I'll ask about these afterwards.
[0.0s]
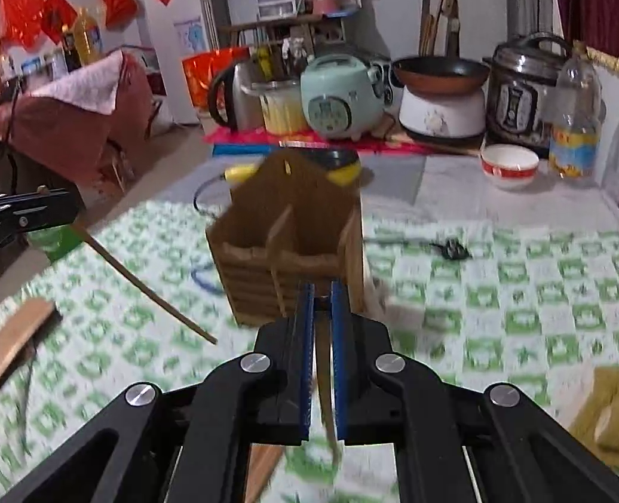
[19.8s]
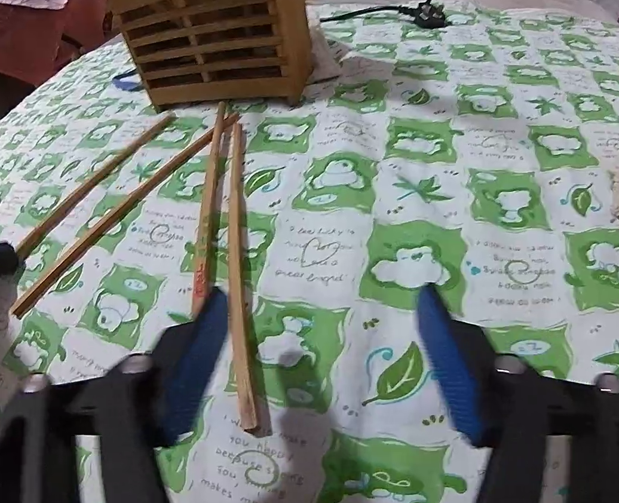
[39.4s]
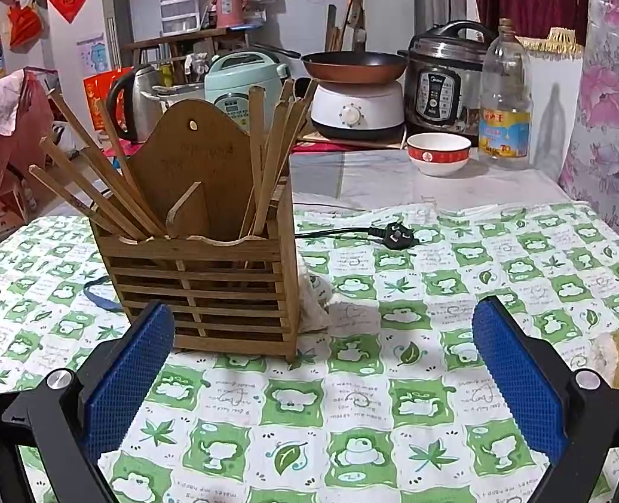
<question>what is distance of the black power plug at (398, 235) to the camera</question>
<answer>about 16 inches</answer>
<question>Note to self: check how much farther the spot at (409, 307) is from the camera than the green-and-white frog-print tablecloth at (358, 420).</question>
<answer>about 4 inches</answer>
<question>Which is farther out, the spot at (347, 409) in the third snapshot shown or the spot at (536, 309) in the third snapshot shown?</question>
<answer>the spot at (536, 309) in the third snapshot shown</answer>
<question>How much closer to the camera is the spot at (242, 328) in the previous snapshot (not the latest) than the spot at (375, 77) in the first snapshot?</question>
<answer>27 inches</answer>
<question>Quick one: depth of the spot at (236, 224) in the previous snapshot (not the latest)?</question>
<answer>about 7 inches</answer>
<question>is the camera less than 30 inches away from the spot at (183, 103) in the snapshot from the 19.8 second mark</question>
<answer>yes</answer>
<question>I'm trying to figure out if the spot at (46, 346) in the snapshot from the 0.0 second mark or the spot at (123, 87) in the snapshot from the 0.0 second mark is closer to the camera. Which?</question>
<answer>the spot at (46, 346) in the snapshot from the 0.0 second mark</answer>
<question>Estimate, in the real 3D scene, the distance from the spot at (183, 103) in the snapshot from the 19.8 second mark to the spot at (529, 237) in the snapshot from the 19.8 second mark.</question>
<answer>about 11 inches</answer>
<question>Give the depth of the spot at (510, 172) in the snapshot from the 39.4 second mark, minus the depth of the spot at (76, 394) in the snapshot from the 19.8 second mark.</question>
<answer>21 inches</answer>
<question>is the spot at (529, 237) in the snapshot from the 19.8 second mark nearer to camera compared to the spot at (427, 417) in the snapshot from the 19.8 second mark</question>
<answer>no</answer>
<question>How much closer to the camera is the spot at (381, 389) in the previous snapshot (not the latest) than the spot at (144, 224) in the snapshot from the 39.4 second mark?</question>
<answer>5 inches</answer>
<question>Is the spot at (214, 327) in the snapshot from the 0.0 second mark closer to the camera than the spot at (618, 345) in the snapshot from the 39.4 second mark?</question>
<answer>no</answer>
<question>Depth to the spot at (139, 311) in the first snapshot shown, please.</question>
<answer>about 18 inches</answer>
